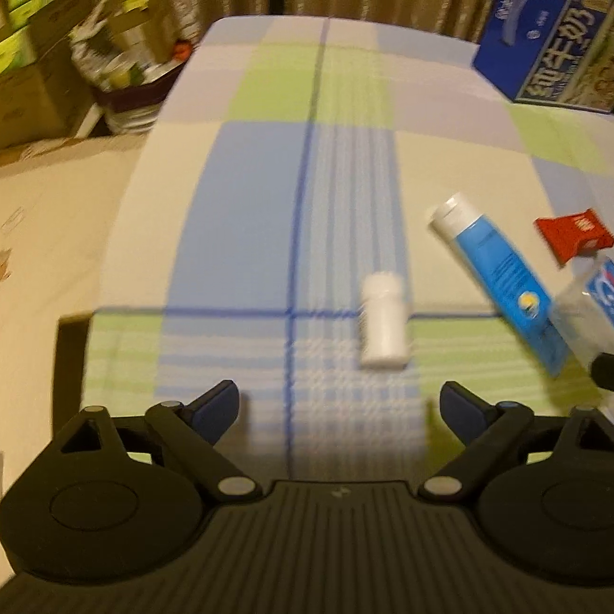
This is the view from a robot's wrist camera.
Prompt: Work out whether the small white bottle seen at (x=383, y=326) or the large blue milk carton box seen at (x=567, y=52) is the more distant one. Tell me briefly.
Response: The large blue milk carton box.

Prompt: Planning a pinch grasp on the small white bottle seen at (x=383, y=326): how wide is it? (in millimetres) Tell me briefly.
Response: Around 26 mm, I'd say.

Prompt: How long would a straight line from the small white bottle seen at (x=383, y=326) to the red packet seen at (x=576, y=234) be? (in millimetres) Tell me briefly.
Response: It comes to 183 mm.

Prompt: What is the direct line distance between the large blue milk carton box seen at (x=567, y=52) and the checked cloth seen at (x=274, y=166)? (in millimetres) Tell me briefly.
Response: About 370 mm, straight-line.

